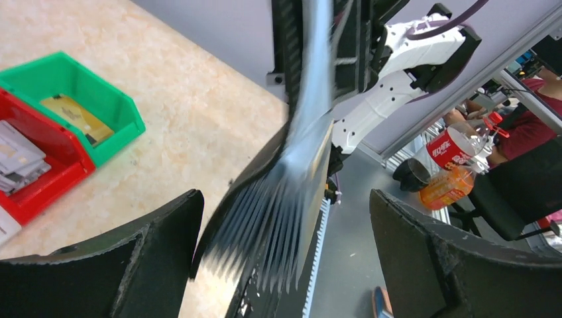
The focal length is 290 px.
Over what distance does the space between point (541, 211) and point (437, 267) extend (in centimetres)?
290.4

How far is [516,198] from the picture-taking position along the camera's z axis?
7.557 feet

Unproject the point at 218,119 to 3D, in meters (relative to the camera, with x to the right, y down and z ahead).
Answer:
(-0.164, -0.096, 0.698)

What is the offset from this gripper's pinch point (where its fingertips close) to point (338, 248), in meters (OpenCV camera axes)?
(0.119, 0.183, 0.499)

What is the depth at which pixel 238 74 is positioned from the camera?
2.789 feet

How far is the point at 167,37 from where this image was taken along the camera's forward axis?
0.783 m

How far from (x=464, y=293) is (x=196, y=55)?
33.60 inches

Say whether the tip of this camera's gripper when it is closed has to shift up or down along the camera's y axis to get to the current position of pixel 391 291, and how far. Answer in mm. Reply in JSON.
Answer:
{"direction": "down", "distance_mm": 36}

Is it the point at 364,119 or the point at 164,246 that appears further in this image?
the point at 364,119

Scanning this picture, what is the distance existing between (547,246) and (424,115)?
135.84 inches

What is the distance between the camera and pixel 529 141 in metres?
1.381

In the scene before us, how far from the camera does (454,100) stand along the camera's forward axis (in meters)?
0.801

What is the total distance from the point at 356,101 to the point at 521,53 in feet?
1.332

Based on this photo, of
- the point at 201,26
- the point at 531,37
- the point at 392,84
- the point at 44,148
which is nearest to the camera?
the point at 44,148

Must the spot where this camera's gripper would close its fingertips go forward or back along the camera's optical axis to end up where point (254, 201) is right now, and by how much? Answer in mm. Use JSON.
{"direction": "back", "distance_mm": 50}

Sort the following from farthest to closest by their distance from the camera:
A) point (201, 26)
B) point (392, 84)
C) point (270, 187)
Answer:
point (201, 26) → point (392, 84) → point (270, 187)

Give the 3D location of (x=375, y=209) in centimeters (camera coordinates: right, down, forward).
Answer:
(4.3, 2.4, 13.8)

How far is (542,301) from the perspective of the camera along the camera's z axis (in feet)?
0.170

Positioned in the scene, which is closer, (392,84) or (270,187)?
(270,187)

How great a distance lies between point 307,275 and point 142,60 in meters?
0.619

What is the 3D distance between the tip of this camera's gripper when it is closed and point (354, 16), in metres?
0.127

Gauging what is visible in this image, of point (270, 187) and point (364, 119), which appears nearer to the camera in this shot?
point (270, 187)

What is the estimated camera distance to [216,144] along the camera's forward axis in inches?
25.48

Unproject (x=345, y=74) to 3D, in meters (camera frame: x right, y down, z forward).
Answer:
(0.041, -0.058, 0.197)

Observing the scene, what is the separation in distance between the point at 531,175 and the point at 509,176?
0.134m

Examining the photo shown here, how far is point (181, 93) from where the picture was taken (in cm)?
68.5

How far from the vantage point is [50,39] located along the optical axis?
0.588 meters
